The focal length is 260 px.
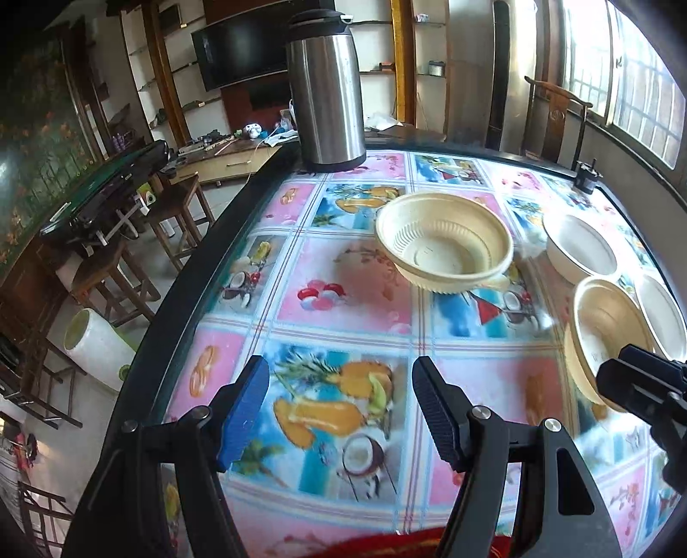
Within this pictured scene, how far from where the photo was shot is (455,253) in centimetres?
28.0

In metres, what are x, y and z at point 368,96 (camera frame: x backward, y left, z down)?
(-1.764, -0.228, -1.616)

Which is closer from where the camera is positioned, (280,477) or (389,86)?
(280,477)

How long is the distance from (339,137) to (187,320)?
372 millimetres

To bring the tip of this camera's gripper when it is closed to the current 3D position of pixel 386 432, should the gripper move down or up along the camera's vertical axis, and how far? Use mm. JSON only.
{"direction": "down", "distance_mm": 69}

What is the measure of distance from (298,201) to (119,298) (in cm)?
152.1

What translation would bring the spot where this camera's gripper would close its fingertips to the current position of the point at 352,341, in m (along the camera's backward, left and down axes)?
(-0.094, -0.010, 0.009)

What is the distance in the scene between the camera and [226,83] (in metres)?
1.608

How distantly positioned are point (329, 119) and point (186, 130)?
264.9 cm

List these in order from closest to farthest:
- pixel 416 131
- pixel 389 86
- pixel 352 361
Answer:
pixel 352 361 < pixel 416 131 < pixel 389 86

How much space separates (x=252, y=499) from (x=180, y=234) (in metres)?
1.995

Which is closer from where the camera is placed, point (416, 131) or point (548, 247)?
point (548, 247)

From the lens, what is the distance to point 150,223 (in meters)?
1.075

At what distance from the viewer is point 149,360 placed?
221 mm

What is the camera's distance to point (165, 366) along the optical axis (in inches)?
8.49

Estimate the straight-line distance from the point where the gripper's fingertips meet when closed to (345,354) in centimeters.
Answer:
8.9

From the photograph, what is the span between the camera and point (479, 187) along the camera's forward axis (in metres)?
0.376

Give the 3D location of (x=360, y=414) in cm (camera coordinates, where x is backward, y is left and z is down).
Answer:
(-18.4, -1.4, 9.3)

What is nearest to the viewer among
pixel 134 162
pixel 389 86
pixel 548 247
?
pixel 548 247

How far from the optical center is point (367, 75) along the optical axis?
1.611 metres

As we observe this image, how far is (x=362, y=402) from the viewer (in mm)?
190

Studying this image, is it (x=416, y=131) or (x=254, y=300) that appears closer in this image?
(x=254, y=300)

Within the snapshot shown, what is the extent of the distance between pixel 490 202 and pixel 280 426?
0.401m

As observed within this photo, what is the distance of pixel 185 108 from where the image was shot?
1.826 m

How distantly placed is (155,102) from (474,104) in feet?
9.853

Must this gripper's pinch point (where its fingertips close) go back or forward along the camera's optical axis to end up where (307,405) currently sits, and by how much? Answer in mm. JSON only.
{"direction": "forward", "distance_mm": 61}

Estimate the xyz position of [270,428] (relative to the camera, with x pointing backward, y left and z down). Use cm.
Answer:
(-18.0, 5.4, 10.6)
